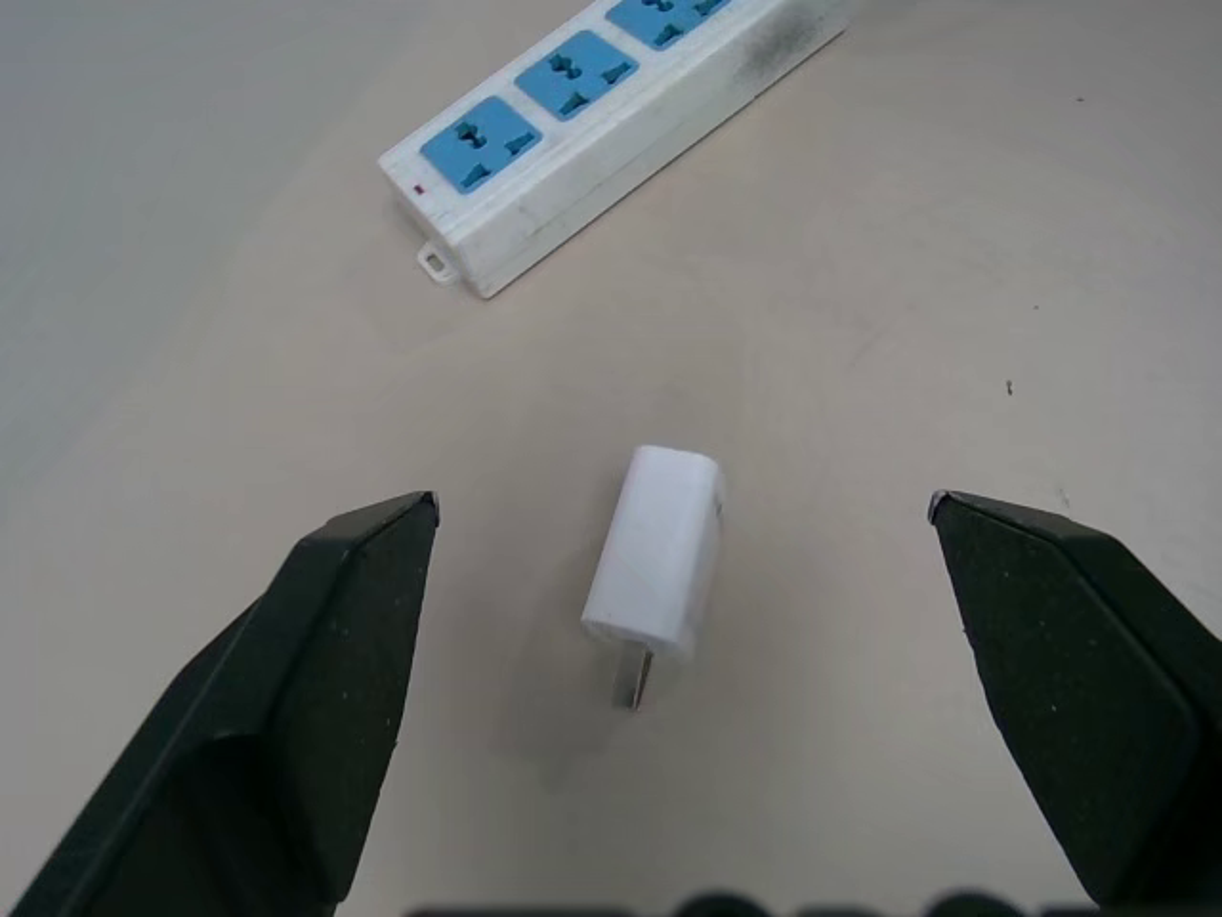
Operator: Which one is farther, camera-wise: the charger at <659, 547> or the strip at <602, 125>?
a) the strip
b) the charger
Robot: a
